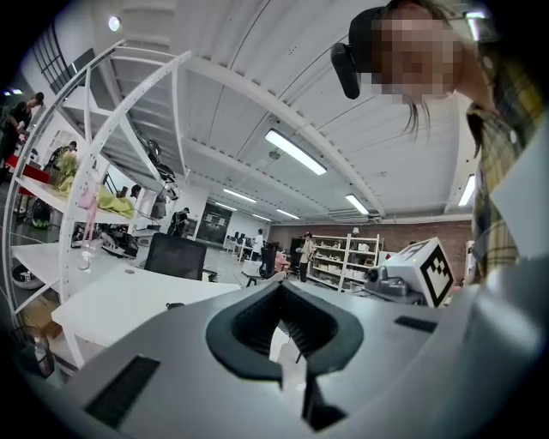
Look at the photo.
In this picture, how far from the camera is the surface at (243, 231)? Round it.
5.3 meters.
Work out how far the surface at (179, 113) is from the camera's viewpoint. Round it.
1.5 meters.
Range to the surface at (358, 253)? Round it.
3.7 meters.
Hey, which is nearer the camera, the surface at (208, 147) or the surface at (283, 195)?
The surface at (208, 147).
